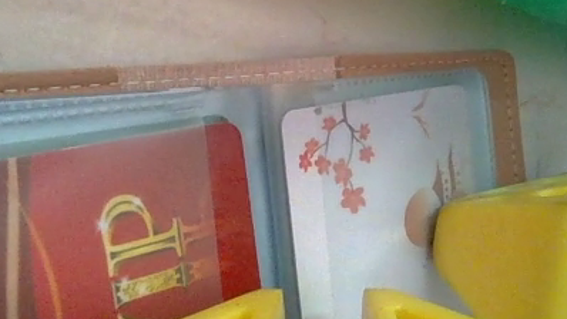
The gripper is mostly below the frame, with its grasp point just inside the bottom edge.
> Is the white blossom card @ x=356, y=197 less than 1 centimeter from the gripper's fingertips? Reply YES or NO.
NO.
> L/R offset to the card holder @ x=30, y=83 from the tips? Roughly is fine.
Left by 5 centimeters.
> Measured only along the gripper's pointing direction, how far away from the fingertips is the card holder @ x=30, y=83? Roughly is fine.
1 centimeter.
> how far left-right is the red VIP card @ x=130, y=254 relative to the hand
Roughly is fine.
Left by 3 centimeters.
